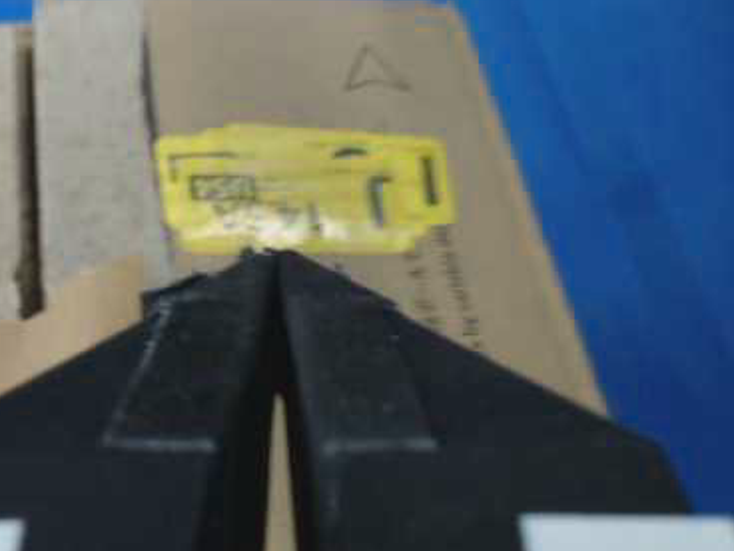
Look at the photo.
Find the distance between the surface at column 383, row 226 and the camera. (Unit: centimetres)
26.6 centimetres

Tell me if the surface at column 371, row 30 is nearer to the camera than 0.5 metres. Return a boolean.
true

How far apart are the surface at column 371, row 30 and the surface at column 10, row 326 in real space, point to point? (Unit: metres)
0.116 metres

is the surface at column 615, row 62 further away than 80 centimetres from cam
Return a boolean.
false

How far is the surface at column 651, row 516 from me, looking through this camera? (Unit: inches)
3.5 inches

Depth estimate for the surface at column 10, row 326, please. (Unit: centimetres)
24.2 centimetres

